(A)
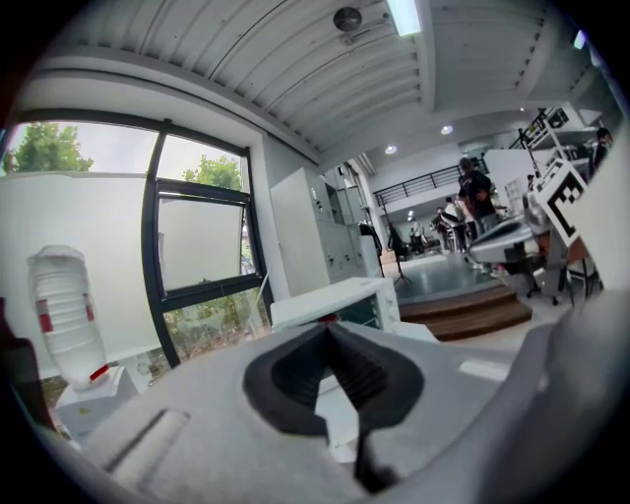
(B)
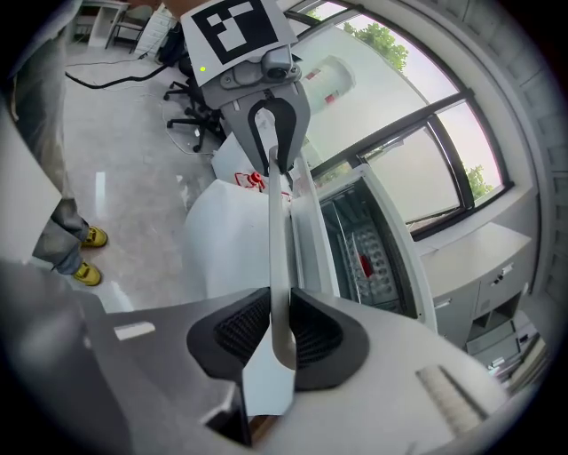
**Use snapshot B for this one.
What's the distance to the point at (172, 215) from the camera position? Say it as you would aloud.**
seventy-two centimetres

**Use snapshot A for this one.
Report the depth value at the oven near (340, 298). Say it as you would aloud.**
forty-three centimetres

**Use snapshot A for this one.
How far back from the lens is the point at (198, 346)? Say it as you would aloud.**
seventy-six centimetres

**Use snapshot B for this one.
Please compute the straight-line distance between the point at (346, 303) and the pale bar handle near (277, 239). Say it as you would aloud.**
eight centimetres

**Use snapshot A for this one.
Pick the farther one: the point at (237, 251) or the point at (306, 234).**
the point at (237, 251)

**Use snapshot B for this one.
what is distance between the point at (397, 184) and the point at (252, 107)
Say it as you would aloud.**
one hundred forty centimetres

